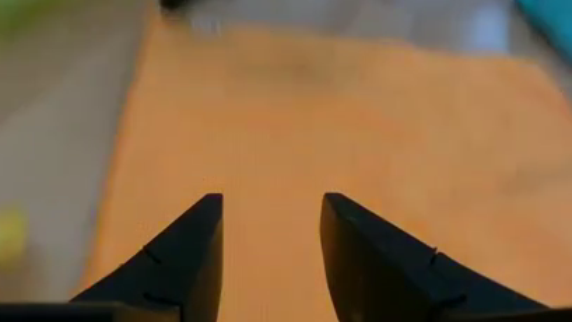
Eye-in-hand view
What depth does the camera see the spot at (60,276) at?
Answer:
In camera coordinates, the spot at (60,276) has a depth of 0.174 metres.
Is the spot at (381,32) nearer to the point the photo was taken from than the spot at (102,16)? Yes or no?
Answer:
No.
Quick one: depth of the spot at (374,20)?
Answer:
The spot at (374,20) sits 0.385 metres from the camera.
Need to know if the spot at (91,296) is further from the camera than the spot at (11,223). Yes or no?
Answer:
No.
What's the camera's distance to the spot at (91,102)?
Answer:
From where the picture was taken, the spot at (91,102) is about 0.247 metres away.
Not the pixel distance, the real one: how far is the spot at (91,102) from the spot at (381,32)?
Answer:
The distance from the spot at (91,102) to the spot at (381,32) is 0.238 metres.
How far is the spot at (11,223) away from the spot at (102,16)?
Answer:
A straight line from the spot at (11,223) to the spot at (102,16) would be 0.192 metres long.
